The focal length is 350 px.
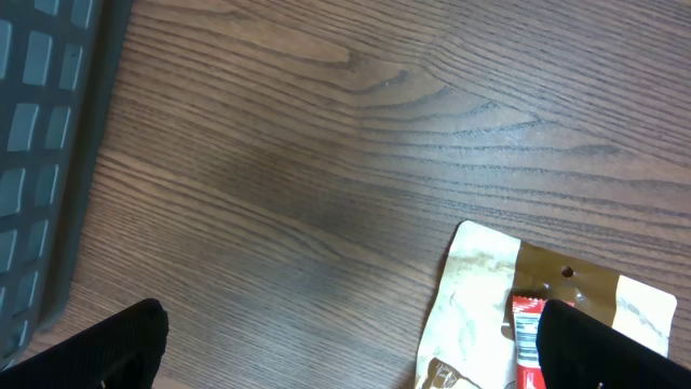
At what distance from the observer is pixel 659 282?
0.237 metres

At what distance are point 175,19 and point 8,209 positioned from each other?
0.525 ft

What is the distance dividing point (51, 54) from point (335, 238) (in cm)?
21.2

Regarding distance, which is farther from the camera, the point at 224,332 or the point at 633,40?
the point at 224,332

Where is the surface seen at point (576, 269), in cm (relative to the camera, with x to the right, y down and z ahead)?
(15.5, 5.1, 23.7)

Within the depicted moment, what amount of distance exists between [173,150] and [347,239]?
142 mm

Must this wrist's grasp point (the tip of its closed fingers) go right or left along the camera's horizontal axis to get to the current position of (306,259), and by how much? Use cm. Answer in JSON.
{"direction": "left", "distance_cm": 3.0}

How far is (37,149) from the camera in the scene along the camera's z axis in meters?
0.222

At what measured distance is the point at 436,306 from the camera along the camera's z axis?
0.251 meters

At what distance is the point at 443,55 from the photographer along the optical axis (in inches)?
9.02

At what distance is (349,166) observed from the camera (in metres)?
0.244

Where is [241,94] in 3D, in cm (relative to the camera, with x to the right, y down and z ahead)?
(-7.4, -7.0, 24.4)

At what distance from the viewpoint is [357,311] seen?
25.8 centimetres

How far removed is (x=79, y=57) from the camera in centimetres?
23.3

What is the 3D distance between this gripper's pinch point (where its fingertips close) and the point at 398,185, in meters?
0.158

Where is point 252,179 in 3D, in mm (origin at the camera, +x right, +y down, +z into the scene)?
(-69, -11, 252)

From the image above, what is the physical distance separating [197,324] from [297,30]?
230 millimetres

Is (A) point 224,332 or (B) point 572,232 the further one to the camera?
(A) point 224,332

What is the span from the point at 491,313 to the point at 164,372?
259 millimetres

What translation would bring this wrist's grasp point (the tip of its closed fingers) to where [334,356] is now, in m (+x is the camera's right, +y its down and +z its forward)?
(-0.009, 0.088, 0.170)

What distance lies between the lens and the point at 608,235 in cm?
23.5

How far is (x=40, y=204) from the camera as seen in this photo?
0.237 meters

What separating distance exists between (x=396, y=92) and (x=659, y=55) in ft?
0.541

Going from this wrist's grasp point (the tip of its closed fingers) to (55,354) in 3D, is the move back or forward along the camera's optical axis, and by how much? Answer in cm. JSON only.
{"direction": "back", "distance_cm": 3.2}
